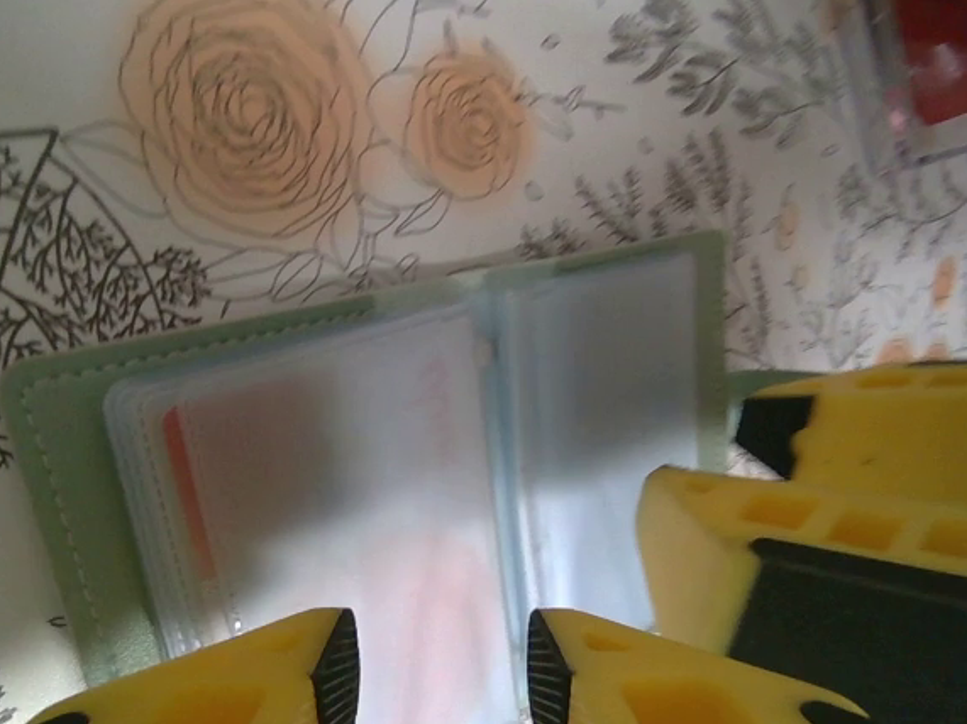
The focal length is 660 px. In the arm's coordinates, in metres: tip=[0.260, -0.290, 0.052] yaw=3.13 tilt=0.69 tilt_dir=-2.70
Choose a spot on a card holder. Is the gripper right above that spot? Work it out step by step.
Card holder: pixel (70, 481)
Where the gripper would land: (350, 573)
Gap right in the image ≈ -0.040 m
Gap up in the image ≈ 0.023 m
Image right, in the arm's axes = (cos(yaw), sin(yaw)) = (cos(3.13), sin(3.13)) = (-1.000, 0.012)
Image up, in the arm's axes = (-sin(yaw), cos(yaw)) = (-0.012, -1.000)
Move = gap right · image right + gap up · image up = -0.040 · (-1.000, 0.012) + 0.023 · (-0.012, -1.000) = (0.040, -0.023) m
Goal = tip + move = (0.260, -0.290) + (0.040, -0.023) = (0.300, -0.313) m
Length of the move = √(0.040² + (-0.023)²) = 0.046 m
Lined up (within 0.02 m)? 0.046 ≥ 0.02, so no
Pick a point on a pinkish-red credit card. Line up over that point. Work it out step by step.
Pinkish-red credit card: pixel (408, 574)
Where the gripper would land: (350, 573)
Gap right in the image ≈ 0.012 m
Gap up in the image ≈ -0.004 m
Image right, in the arm's axes = (cos(yaw), sin(yaw)) = (cos(3.13), sin(3.13)) = (-1.000, 0.012)
Image up, in the arm's axes = (-sin(yaw), cos(yaw)) = (-0.012, -1.000)
Move = gap right · image right + gap up · image up = 0.012 · (-1.000, 0.012) + (-0.004) · (-0.012, -1.000) = (-0.012, 0.004) m
Goal = tip + move = (0.260, -0.290) + (-0.012, 0.004) = (0.248, -0.286) m
Length of the move = √((-0.012)² + 0.004²) = 0.013 m
Already lined up (within 0.02 m)? 0.013 < 0.02, so yes
